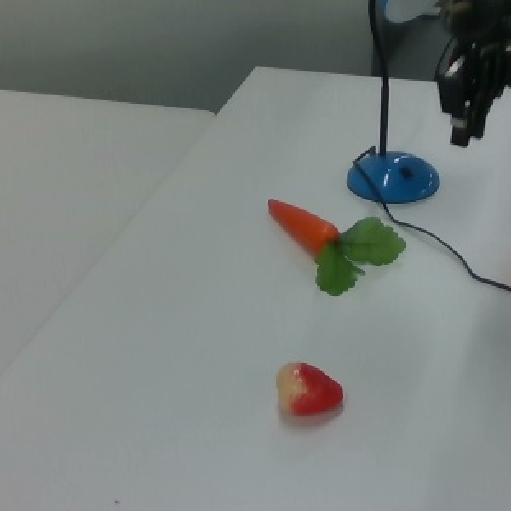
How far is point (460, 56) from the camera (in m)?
1.086
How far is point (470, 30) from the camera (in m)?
1.064
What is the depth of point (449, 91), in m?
1.095
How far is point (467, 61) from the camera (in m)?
1.078
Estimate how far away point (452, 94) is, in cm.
108.8
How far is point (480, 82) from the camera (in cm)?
110.1
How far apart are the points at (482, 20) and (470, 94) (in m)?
0.086
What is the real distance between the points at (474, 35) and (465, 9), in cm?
2.8
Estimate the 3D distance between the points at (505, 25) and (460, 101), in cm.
8.9
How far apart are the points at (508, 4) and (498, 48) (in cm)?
7.6
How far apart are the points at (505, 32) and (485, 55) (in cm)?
4.0
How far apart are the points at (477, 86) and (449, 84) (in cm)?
4.3
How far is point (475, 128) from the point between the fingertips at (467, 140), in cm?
1.7
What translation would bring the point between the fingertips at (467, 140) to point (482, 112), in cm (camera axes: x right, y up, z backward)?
1.4, 3.0, 1.3
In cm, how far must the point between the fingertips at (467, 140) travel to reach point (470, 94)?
7.1
